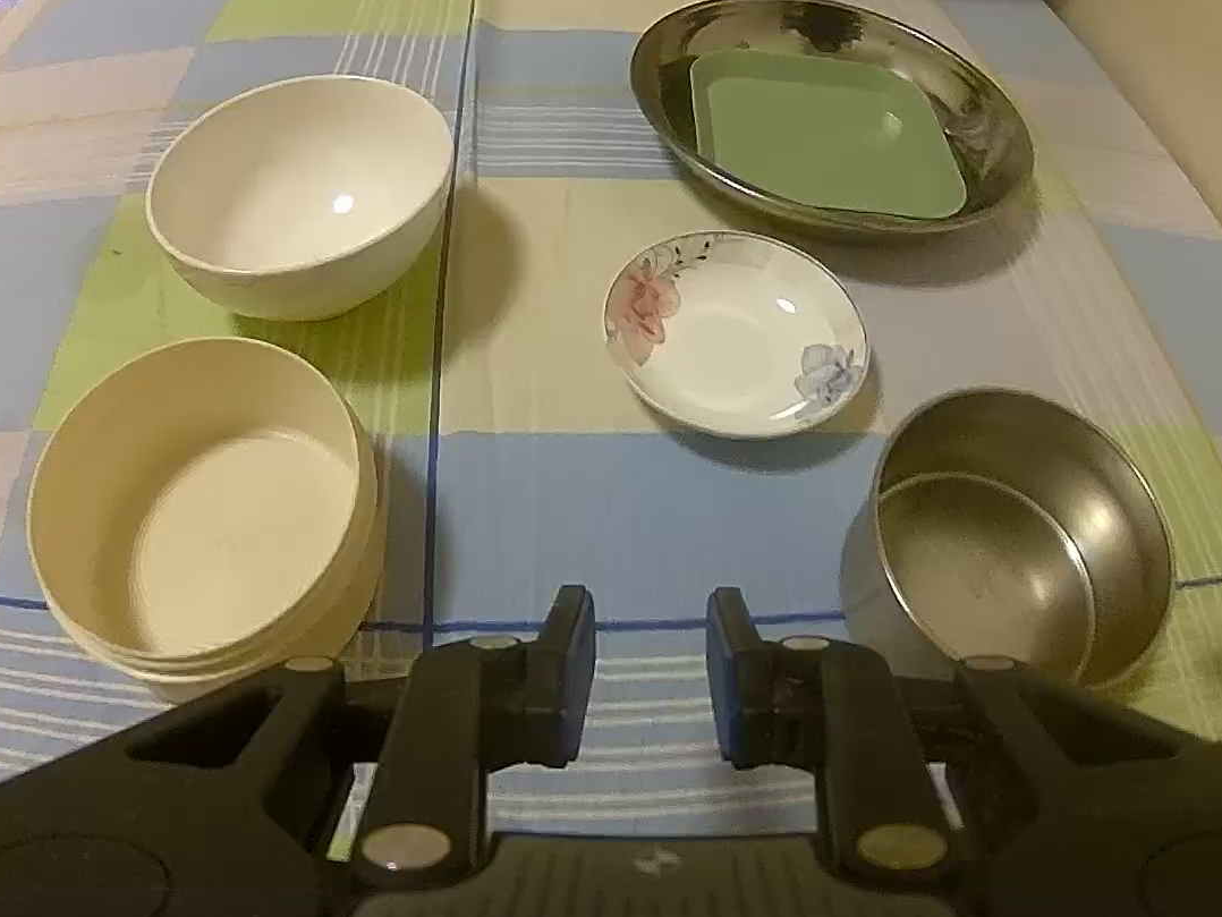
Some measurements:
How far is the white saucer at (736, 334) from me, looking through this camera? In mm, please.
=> 348 millimetres.
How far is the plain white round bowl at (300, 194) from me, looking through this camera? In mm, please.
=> 341 millimetres.
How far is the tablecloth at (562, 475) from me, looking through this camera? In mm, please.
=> 304 millimetres.
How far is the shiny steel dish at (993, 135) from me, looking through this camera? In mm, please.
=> 418 millimetres.
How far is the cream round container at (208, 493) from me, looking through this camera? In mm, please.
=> 277 millimetres.
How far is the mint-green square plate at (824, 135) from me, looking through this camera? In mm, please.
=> 438 millimetres.
